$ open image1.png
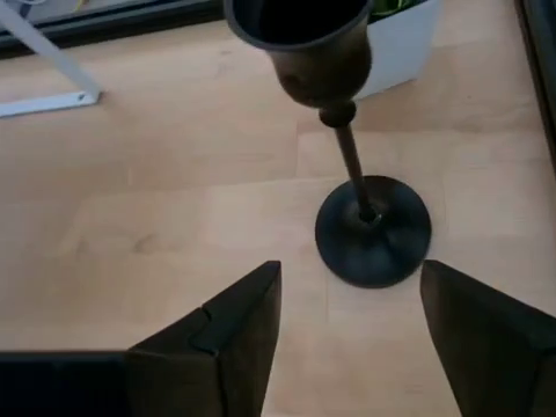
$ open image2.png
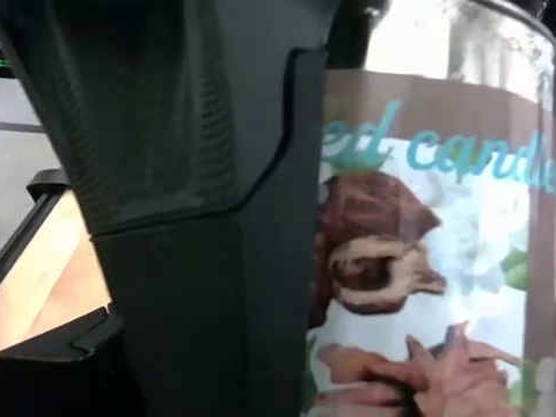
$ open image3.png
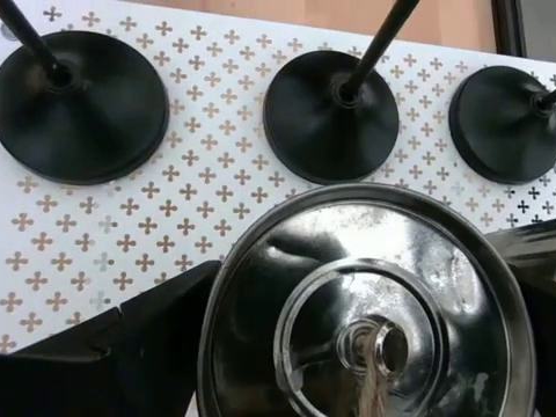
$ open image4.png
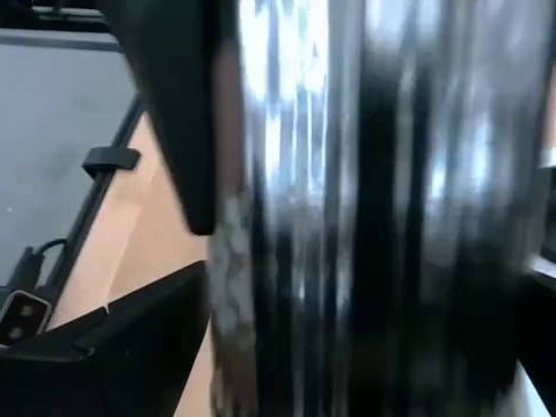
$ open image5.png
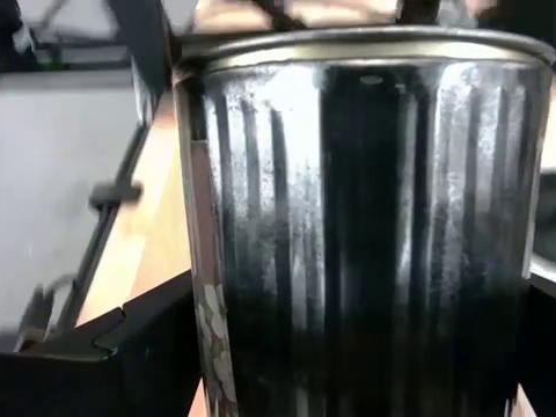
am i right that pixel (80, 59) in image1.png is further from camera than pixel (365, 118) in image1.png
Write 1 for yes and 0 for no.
1
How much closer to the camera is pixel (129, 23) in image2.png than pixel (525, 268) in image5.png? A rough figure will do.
27 mm
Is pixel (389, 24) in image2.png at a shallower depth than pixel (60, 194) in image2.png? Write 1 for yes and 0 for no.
1
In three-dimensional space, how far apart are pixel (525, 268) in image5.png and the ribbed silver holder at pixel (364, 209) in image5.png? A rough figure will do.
Approximately 39 mm
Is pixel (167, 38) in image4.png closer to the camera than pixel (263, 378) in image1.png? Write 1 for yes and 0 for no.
1
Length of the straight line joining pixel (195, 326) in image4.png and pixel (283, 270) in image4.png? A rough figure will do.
Approximately 46 mm
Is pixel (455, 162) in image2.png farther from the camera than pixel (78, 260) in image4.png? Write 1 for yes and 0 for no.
0
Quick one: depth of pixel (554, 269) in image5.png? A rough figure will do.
Approximately 184 mm
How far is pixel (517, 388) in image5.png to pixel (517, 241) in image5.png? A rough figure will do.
Approximately 34 mm
